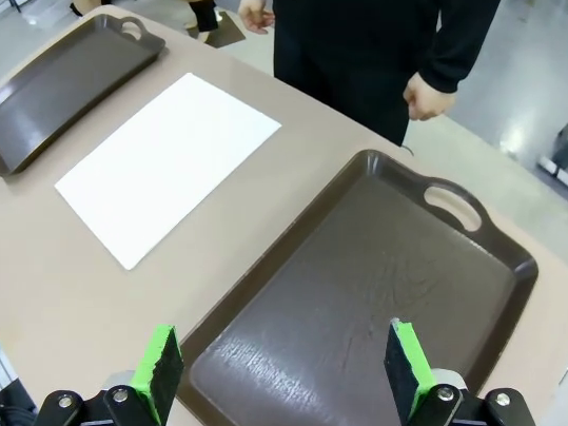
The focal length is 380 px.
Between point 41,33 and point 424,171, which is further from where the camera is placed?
point 41,33

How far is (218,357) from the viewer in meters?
0.396

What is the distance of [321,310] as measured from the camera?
0.418 metres

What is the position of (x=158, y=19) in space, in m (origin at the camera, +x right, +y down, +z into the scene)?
(-0.839, -1.300, 2.243)

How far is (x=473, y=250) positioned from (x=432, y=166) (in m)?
1.258

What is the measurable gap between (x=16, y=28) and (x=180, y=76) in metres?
3.078

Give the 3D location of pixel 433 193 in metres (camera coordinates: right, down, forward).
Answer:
(0.197, -0.026, 0.478)

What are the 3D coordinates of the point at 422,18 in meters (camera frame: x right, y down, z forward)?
(0.238, -0.335, 0.569)

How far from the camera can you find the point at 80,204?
0.508 metres

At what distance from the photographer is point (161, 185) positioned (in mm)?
516

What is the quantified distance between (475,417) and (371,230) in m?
0.383

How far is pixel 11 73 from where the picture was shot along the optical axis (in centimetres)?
68.4

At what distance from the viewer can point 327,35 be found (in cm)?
68.0

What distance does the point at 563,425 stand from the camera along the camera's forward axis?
1029 mm

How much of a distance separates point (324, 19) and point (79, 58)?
1.679 ft

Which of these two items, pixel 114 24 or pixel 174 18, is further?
pixel 174 18

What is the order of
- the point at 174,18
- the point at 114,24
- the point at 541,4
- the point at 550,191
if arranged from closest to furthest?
1. the point at 114,24
2. the point at 550,191
3. the point at 174,18
4. the point at 541,4

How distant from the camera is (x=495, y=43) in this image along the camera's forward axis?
2081mm

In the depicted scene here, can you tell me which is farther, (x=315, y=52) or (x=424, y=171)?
(x=315, y=52)

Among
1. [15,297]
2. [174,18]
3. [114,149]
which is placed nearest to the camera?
[15,297]

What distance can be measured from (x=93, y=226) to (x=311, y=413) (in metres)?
0.375

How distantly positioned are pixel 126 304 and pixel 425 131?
1612 mm

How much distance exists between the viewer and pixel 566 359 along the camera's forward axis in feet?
1.215
